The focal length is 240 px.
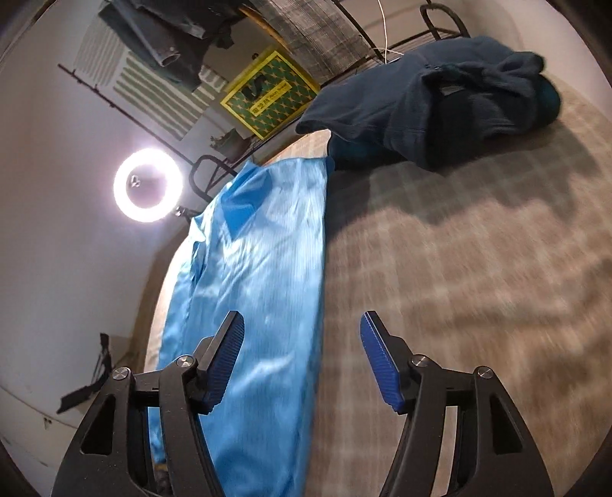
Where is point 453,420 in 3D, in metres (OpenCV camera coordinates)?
(0.104, 0.114, 0.105)

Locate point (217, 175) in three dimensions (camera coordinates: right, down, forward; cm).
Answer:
(-48.5, -45.0, 123.1)

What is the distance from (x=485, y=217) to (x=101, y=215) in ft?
10.018

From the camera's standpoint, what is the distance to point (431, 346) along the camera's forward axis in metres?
0.145

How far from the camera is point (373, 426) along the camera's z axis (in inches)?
5.47

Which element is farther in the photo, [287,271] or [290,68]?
[290,68]

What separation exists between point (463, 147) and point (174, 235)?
8.702ft

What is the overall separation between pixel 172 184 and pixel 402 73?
0.779 meters

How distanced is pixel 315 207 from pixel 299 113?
0.745m

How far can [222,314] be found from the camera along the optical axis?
1.091ft

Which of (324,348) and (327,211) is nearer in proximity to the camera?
(324,348)

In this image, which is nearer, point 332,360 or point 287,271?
point 332,360

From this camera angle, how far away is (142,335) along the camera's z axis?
1760 mm

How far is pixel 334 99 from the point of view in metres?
0.263

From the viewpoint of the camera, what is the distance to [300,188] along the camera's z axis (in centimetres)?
29.2

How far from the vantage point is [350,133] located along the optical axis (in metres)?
0.232

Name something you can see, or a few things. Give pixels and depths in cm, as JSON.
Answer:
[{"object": "blue coat", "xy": [263, 267], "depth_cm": 30.9}, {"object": "round bright lamp", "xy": [148, 185], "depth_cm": 68.5}, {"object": "dark blue sweater", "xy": [432, 99], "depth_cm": 16.4}, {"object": "bench", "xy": [459, 267], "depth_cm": 15.6}]

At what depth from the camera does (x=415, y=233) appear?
19.7 cm
